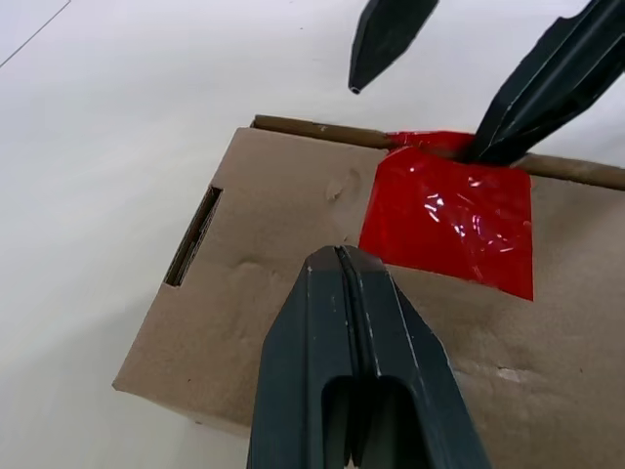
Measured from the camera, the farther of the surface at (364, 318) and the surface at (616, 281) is the surface at (616, 281).
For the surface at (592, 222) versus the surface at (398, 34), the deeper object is the surface at (398, 34).
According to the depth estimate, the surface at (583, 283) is 97 mm from the camera.
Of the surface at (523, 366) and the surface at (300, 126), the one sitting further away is the surface at (300, 126).
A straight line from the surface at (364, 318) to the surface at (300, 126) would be 88 mm long.
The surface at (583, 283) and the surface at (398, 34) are 98 mm apart.
